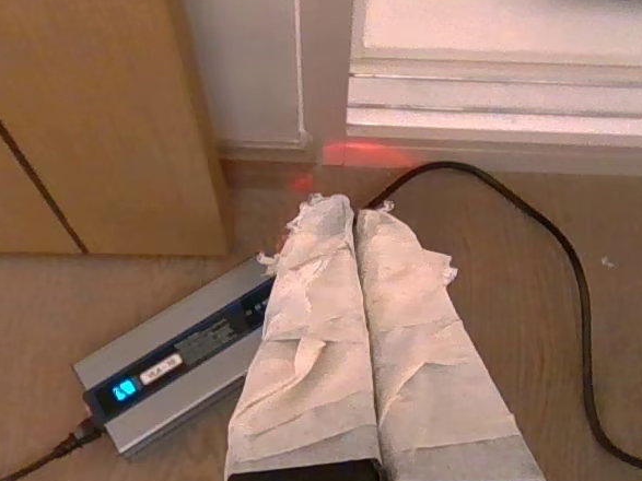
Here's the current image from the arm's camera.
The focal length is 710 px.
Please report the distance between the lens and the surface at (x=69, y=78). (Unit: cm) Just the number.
50.5
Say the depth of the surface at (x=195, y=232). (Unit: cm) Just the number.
72.9
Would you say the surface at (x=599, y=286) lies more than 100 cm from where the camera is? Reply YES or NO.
NO
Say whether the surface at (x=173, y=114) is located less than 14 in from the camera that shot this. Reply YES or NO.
NO
